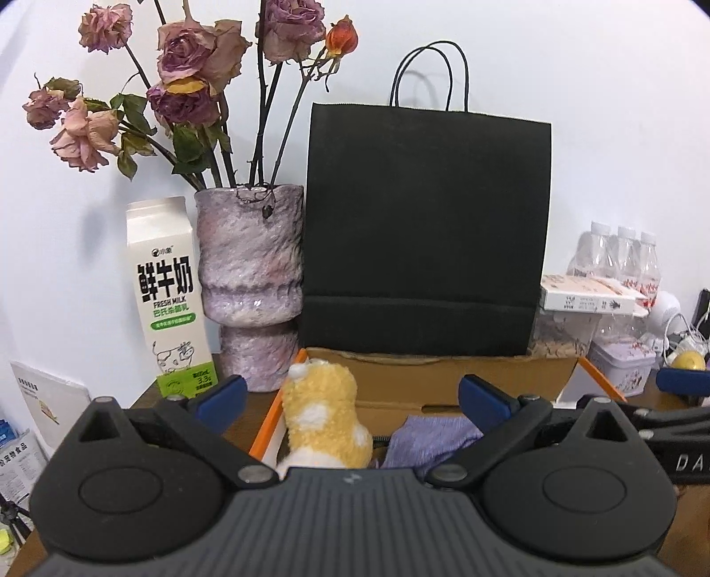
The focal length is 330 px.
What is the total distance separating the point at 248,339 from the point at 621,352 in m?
0.488

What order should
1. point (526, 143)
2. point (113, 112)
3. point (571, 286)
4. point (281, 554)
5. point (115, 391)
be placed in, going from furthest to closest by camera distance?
point (115, 391), point (571, 286), point (526, 143), point (113, 112), point (281, 554)

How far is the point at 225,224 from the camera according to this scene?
0.307 m

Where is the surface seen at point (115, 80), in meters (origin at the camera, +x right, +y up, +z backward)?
(-0.403, 0.365, -0.360)

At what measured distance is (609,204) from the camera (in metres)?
0.389

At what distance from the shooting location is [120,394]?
551 mm

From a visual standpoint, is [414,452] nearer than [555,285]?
Yes

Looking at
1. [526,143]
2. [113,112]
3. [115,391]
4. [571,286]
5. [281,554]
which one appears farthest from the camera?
[115,391]

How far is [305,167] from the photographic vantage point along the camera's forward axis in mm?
405

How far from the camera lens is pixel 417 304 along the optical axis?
336 millimetres

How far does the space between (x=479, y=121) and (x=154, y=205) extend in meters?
0.348

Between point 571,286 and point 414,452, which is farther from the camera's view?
point 571,286

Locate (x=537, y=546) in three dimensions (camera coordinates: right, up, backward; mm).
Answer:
(29, -39, -35)

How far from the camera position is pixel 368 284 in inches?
13.25

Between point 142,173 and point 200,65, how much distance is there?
0.306m

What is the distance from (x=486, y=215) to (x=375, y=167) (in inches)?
4.69

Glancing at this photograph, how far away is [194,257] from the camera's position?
0.317m

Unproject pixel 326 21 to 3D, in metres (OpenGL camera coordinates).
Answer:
(-0.036, 0.376, -0.339)

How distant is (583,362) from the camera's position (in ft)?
1.023

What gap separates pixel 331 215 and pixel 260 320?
13.1 centimetres

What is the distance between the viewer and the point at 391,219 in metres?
0.317

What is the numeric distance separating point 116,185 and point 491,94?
23.06 inches

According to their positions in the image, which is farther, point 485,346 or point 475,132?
point 485,346
